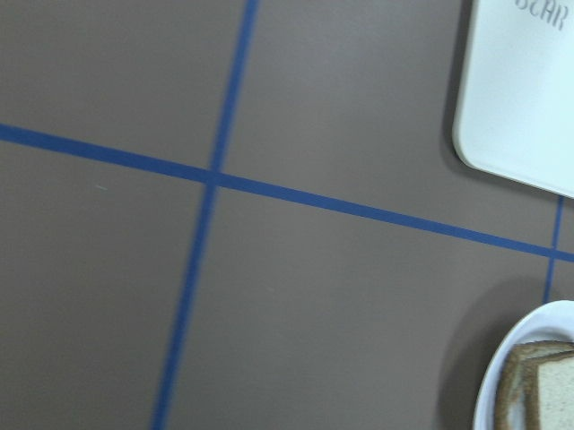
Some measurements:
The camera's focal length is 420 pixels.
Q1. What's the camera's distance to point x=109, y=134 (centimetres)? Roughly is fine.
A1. Point x=109, y=134 sits about 28 centimeters away.

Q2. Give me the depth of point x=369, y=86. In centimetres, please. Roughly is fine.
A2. About 35 centimeters.

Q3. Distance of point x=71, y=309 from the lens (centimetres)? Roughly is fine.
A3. I'd estimate 27 centimeters.

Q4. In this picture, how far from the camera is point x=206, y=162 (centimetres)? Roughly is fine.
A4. Depth: 30 centimeters.

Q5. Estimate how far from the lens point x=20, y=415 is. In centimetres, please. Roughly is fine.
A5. 26 centimeters or so.

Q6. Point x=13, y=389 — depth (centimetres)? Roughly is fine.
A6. Roughly 26 centimeters from the viewpoint.

